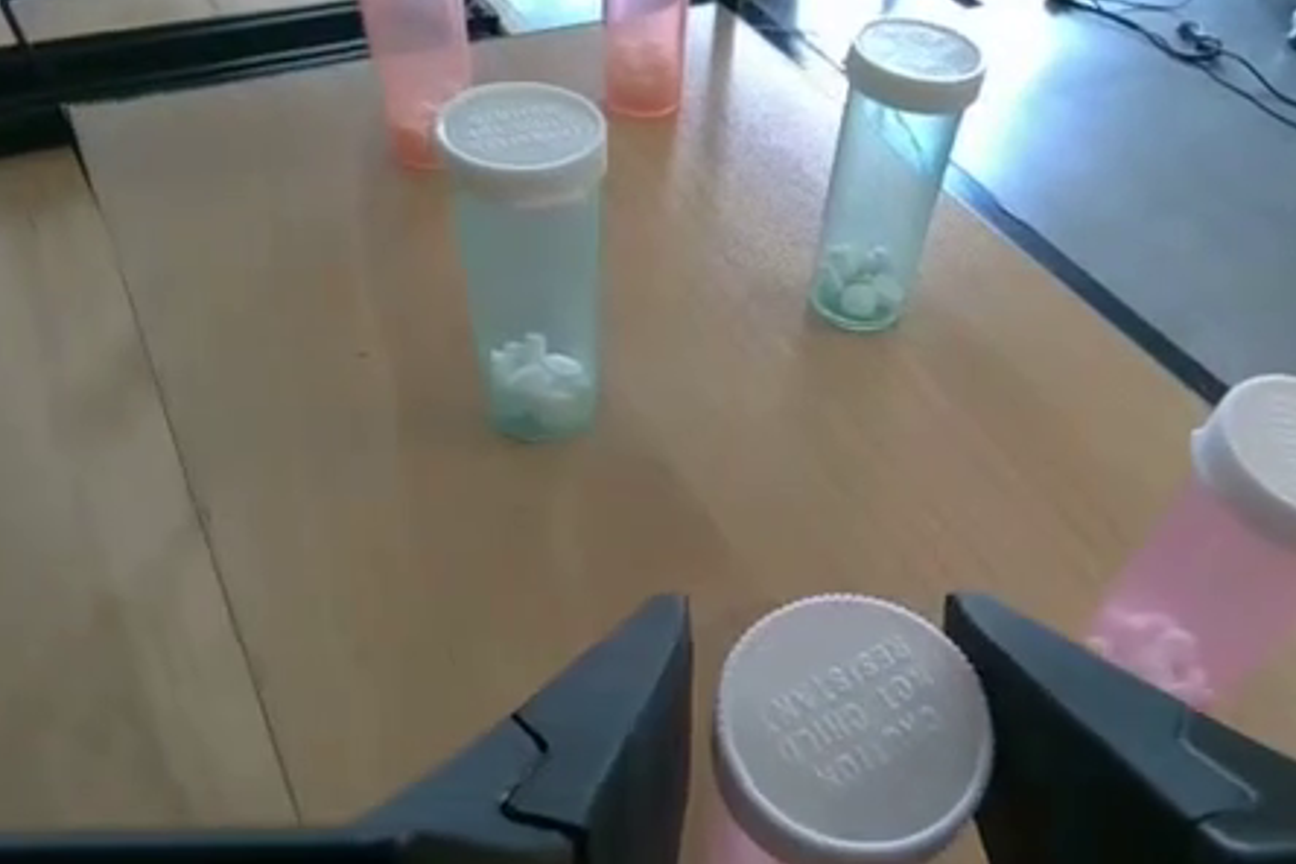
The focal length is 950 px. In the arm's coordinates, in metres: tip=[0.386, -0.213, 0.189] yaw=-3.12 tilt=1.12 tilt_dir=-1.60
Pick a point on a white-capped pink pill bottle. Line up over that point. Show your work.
White-capped pink pill bottle: at (833, 774)
Spot straight below the gripper: (780, 808)
Gap right in the image ≈ -0.005 m (measured parallel to the ground, though from here the point appears right of the landing spot)
Gap up in the image ≈ -0.024 m (measured parallel to the ground, though from here the point appears above the landing spot)
Image right, in the arm's axes = (cos(yaw), sin(yaw)) = (cos(-3.12), sin(-3.12)) = (-1.000, -0.022)
Image up, in the arm's axes = (-sin(yaw), cos(yaw)) = (0.022, -1.000)
Move = gap right · image right + gap up · image up = -0.005 · (-1.000, -0.022) + (-0.024) · (0.022, -1.000) = (0.004, 0.024) m
Goal = tip + move = (0.386, -0.213) + (0.004, 0.024) = (0.390, -0.189) m
Distance to move = √(0.004² + 0.024²) = 0.024 m
Lined up already (within 0.02 m)? 0.024 ≥ 0.02, so no
